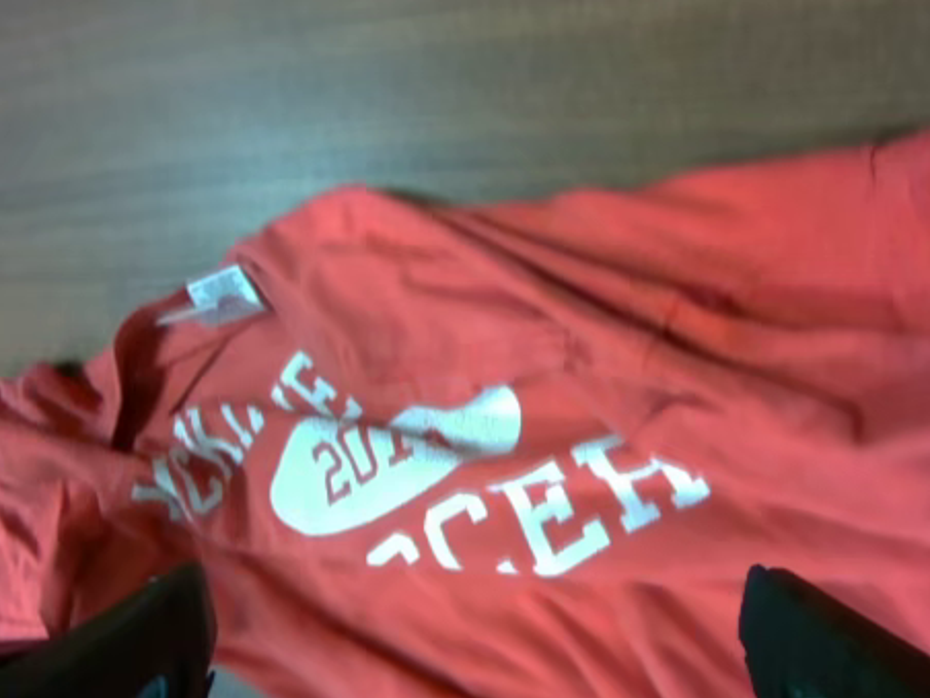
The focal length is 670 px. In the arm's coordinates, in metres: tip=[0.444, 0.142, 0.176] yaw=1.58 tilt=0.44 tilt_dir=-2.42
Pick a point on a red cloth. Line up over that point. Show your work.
Red cloth: at (591, 396)
Going straight down, the gripper lands at: (629, 395)
Gap right in the picture ≈ -0.016 m
Gap up in the picture ≈ -0.002 m
Picture right, in the arm's axes = (cos(yaw), sin(yaw)) = (cos(1.58), sin(1.58)) = (-0.009, 1.000)
Picture up, in the arm's axes = (-sin(yaw), cos(yaw)) = (-1.000, -0.009)
Move = gap right × picture right + gap up × picture up = -0.016 × (-0.009, 1.000) + (-0.002) × (-1.000, -0.009) = (0.002, -0.016) m
Target = tip + move = (0.444, 0.142) + (0.002, -0.016) = (0.446, 0.126) m
Distance to move = √(0.002² + (-0.016)²) = 0.016 m
Lined up to begin with (within 0.02 m)? 0.016 < 0.02, so yes
